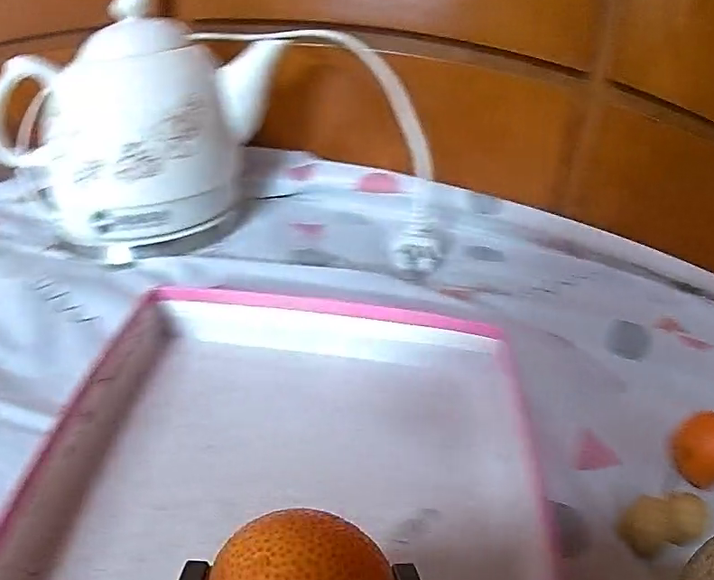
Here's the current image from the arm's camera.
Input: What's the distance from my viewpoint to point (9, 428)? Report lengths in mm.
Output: I'd estimate 223 mm.
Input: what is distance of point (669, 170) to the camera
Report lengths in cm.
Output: Roughly 45.2 cm from the viewpoint.
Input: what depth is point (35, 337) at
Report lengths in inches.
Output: I'd say 11.3 in.
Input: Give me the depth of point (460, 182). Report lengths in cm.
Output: 50.5 cm or so.
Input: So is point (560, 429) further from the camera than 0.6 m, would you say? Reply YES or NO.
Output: NO
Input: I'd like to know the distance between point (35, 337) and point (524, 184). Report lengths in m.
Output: The distance is about 0.417 m.
